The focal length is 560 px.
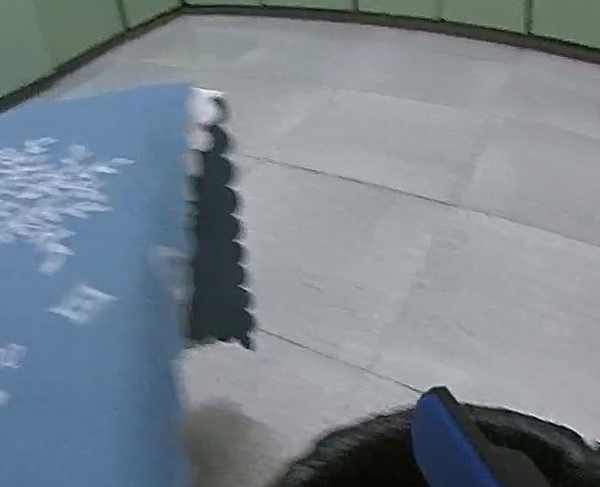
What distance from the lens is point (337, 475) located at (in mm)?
419

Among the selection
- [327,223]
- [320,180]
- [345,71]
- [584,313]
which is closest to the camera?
[584,313]

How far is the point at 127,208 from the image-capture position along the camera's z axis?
324mm

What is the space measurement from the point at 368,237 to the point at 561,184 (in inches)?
20.46

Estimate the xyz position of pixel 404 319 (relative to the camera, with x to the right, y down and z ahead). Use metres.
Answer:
(0.179, 0.128, 0.927)

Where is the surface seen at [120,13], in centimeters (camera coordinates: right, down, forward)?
(-75.6, -102.2, 219.6)

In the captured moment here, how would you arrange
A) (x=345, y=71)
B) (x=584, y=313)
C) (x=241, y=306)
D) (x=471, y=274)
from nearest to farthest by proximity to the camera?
(x=241, y=306) → (x=584, y=313) → (x=471, y=274) → (x=345, y=71)

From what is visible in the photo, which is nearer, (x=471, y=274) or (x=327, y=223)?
(x=471, y=274)

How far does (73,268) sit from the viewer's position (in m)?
0.28

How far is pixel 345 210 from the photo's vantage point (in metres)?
1.18

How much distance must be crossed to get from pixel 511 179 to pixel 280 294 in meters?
0.64

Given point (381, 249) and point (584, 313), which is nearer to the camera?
point (584, 313)

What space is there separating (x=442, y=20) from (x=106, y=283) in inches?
82.06

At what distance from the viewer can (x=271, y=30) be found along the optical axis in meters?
2.22

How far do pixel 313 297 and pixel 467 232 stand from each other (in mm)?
358

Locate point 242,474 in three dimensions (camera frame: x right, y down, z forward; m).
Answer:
(-0.070, 0.318, 0.714)

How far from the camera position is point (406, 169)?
1.29 m

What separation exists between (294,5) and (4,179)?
2172 mm

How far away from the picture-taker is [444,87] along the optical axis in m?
1.65

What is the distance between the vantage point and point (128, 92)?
47.8cm

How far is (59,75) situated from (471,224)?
1752 mm

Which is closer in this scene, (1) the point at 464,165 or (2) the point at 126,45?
(1) the point at 464,165

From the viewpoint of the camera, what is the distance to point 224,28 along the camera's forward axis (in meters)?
2.30
